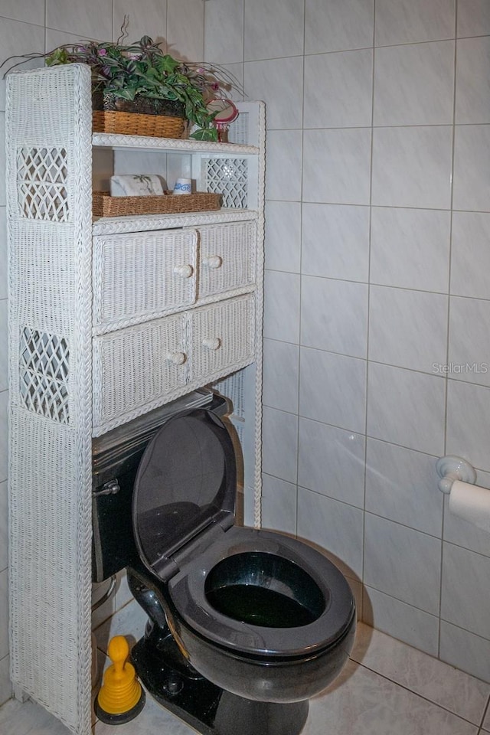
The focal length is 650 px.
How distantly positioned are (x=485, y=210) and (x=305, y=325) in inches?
24.3

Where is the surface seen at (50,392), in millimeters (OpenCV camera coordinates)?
(-438, 56, 1455)

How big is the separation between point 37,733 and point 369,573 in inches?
40.1

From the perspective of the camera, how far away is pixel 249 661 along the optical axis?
53.4 inches

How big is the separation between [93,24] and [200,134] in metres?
0.37

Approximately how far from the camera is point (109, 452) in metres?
1.51

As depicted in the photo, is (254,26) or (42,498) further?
(254,26)

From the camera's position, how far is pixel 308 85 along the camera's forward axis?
180 centimetres

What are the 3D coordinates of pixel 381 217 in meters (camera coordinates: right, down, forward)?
(0.37, -0.40, 1.74)

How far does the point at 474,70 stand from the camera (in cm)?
153

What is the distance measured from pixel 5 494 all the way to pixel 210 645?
0.63 m

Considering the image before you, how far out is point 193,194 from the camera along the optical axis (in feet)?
5.47

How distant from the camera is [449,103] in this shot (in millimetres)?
1577

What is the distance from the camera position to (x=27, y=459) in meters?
1.54

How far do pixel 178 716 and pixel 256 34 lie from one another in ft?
6.24

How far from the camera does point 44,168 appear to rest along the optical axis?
138 cm

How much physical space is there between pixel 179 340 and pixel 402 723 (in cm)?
116

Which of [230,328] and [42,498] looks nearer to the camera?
[42,498]

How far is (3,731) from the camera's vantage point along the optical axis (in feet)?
5.37

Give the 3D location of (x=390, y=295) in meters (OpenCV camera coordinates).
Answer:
(0.40, -0.20, 1.77)
